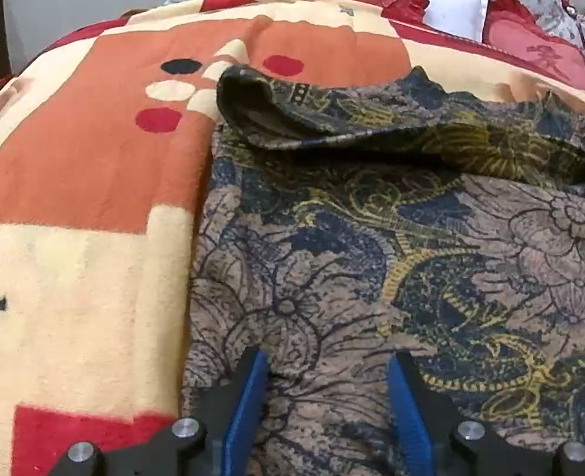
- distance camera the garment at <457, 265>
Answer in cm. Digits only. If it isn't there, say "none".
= 14.1
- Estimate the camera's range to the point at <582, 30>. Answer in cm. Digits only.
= 73.3
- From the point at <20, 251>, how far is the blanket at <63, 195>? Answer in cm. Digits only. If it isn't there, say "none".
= 3.8
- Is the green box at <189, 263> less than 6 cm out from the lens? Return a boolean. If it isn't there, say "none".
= none
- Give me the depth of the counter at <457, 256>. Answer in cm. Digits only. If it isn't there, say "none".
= none
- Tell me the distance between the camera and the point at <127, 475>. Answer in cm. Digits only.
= 6.3
